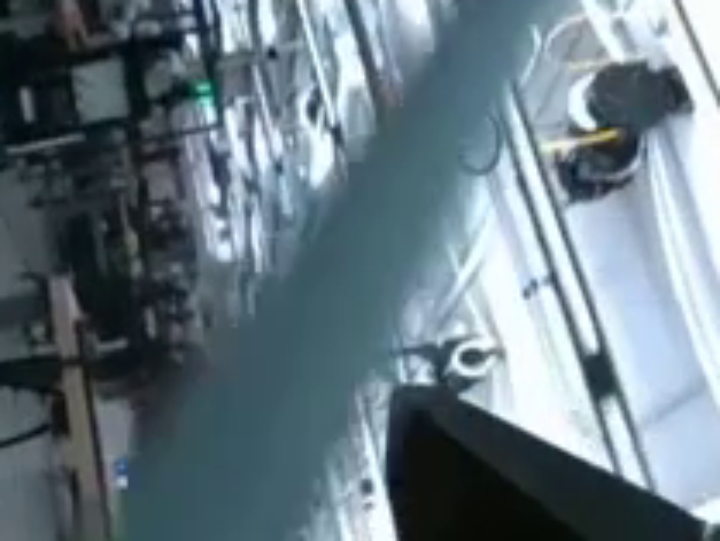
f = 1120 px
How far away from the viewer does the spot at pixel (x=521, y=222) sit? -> 4.785 metres
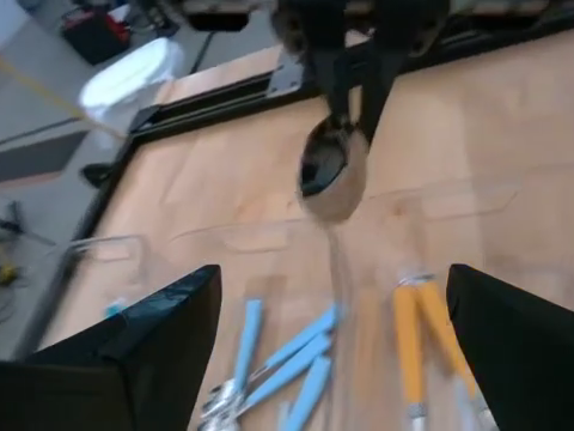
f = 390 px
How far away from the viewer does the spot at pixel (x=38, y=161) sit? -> 3.188 metres
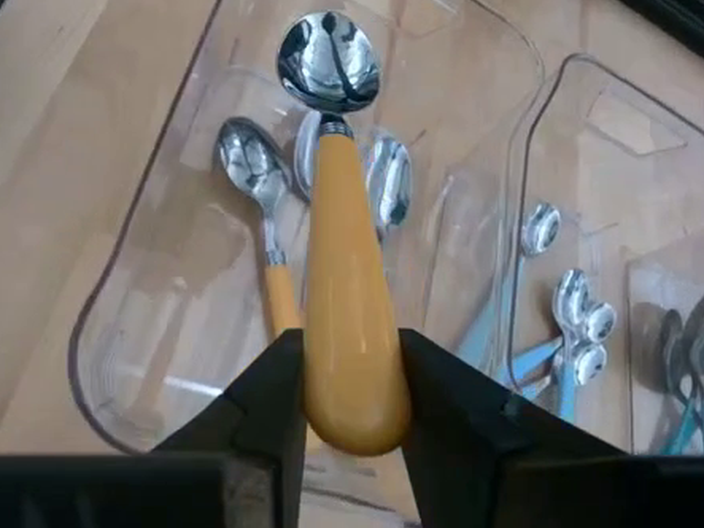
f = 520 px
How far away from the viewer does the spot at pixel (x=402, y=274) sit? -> 0.327 metres
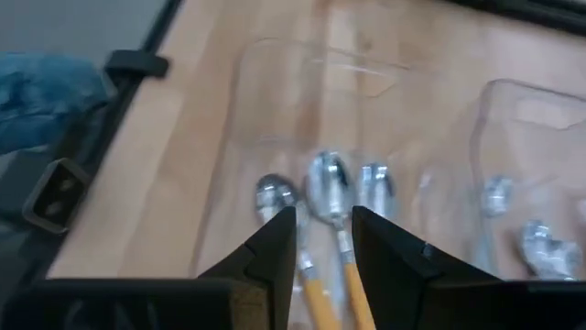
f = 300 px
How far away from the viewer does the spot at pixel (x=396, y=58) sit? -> 0.373 metres
